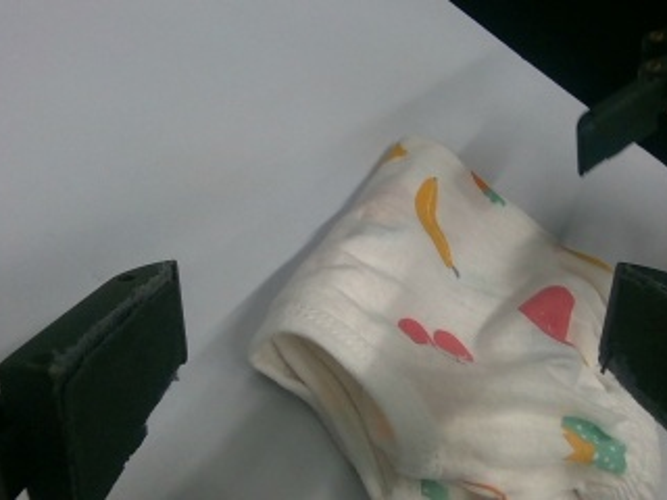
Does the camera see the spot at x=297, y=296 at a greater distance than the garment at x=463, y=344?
no
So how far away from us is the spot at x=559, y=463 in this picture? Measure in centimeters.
about 12.3 cm
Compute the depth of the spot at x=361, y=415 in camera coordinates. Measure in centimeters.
about 12.7 cm
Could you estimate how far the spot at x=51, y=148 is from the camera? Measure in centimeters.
about 15.2 cm
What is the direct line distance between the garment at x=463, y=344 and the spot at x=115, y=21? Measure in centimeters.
about 20.1 cm
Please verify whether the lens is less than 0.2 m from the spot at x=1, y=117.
yes
